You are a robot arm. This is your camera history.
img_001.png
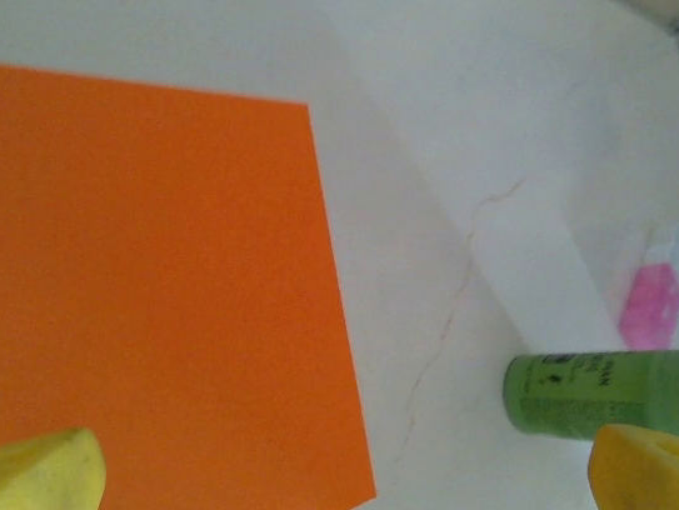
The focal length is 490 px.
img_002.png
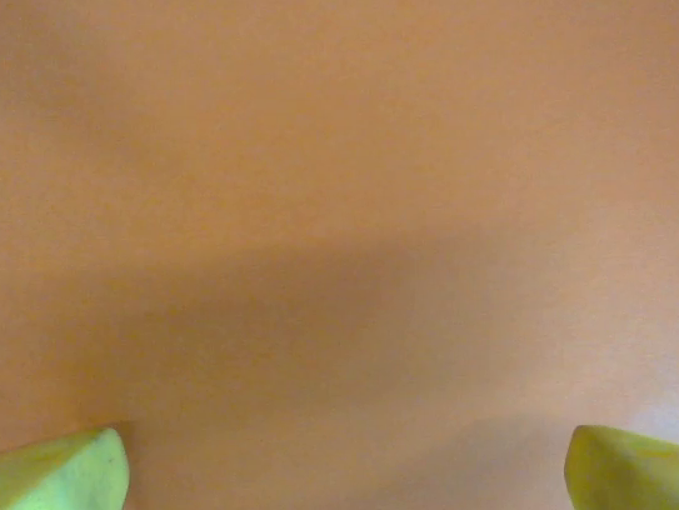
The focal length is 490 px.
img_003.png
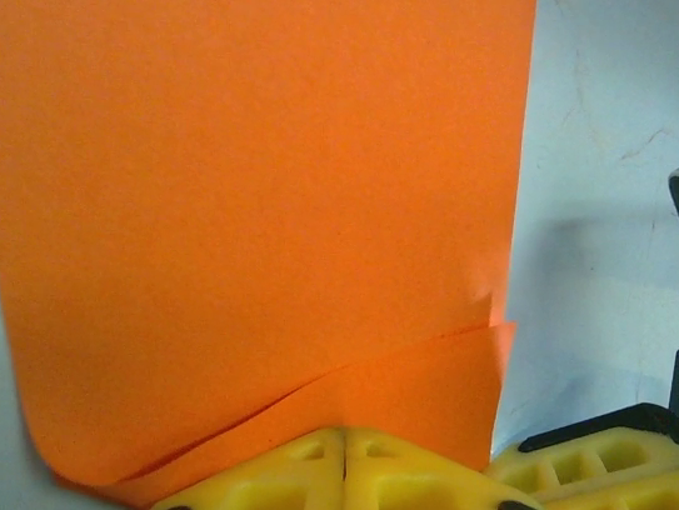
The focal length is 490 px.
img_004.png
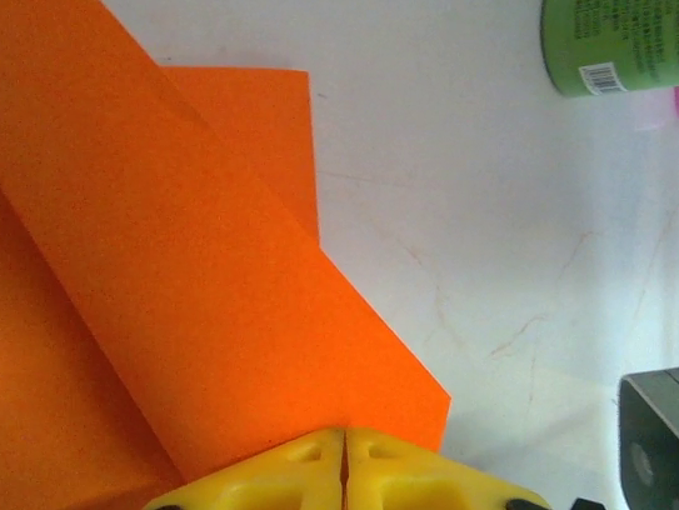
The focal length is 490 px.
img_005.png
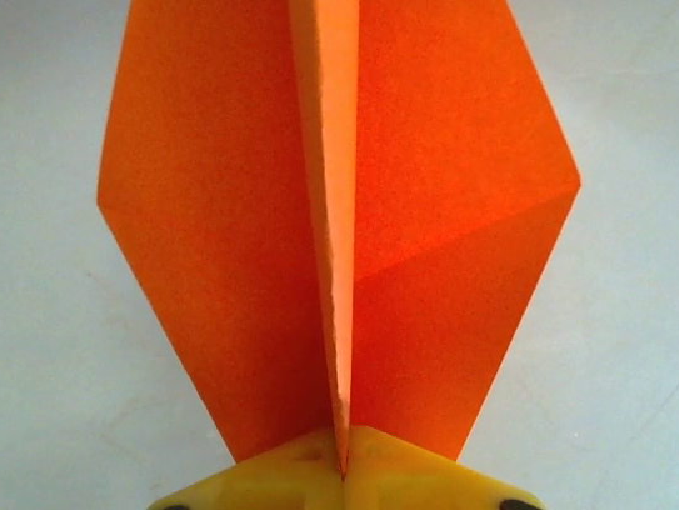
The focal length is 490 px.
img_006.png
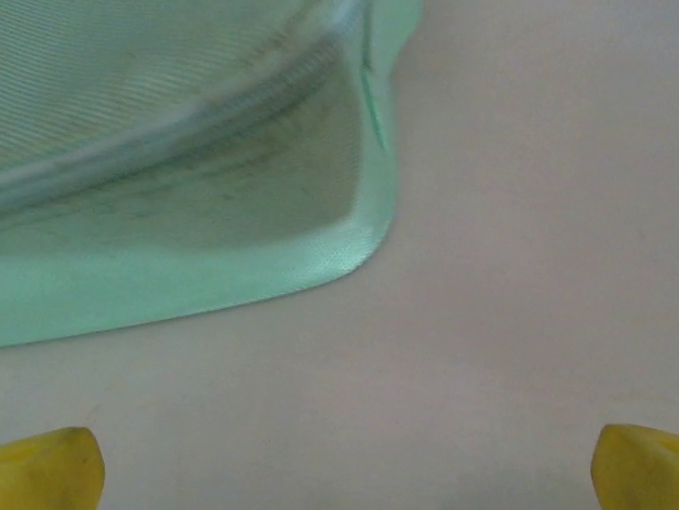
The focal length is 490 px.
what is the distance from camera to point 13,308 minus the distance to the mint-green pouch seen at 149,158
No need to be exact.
Something like 2 inches.
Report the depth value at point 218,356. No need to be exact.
7 inches.
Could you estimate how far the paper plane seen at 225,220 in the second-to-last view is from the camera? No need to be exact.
It's 3 inches away.
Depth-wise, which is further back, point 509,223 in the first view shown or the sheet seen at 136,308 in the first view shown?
Point 509,223 in the first view shown, it's more distant.
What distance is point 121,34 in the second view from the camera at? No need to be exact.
It's 3 inches away.
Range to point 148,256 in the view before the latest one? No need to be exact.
Approximately 3 inches.
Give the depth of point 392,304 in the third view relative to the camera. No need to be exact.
Estimated at 4 inches.
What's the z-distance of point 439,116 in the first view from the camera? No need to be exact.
Approximately 12 inches.
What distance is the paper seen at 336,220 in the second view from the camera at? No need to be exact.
Somewhere near 4 inches.
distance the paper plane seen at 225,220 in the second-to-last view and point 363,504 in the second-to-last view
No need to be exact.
Around 2 inches.
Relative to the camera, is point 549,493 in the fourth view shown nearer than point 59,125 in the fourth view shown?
No.
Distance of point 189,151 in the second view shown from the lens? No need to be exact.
3 inches from the camera.
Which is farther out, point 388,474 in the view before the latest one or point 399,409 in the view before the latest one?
My answer is point 399,409 in the view before the latest one.
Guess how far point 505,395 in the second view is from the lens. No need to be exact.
4 inches or so.
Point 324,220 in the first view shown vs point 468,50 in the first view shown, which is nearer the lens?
Point 324,220 in the first view shown, I think.
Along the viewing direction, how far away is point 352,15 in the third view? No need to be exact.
That's 3 inches.
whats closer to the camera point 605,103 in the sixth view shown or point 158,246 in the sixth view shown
Pretty sure it's point 158,246 in the sixth view shown.
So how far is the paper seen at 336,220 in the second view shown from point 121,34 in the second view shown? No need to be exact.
Around 2 inches, point to point.
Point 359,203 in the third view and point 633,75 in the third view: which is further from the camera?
point 633,75 in the third view
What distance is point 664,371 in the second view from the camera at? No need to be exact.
Point 664,371 in the second view sits about 5 inches away.
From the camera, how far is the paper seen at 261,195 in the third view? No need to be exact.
The paper seen at 261,195 in the third view sits about 3 inches away.
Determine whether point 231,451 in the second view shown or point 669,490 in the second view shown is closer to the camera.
That would be point 669,490 in the second view shown.
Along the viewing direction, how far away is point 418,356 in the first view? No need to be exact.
The depth is 10 inches.
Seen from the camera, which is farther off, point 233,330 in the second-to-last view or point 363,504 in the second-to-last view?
It would be point 233,330 in the second-to-last view.
